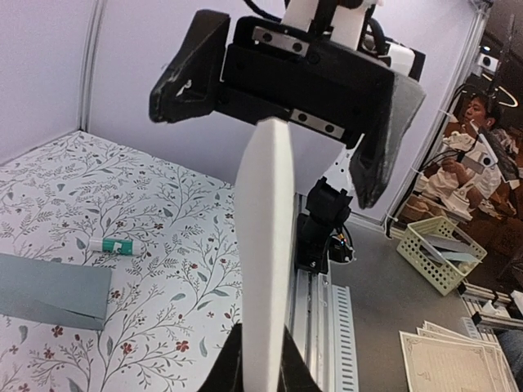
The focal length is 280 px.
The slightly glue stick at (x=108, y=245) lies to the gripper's left.
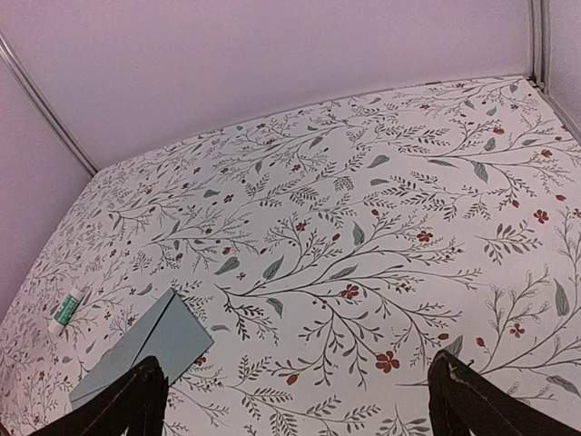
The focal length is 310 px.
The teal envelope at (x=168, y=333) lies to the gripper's left.
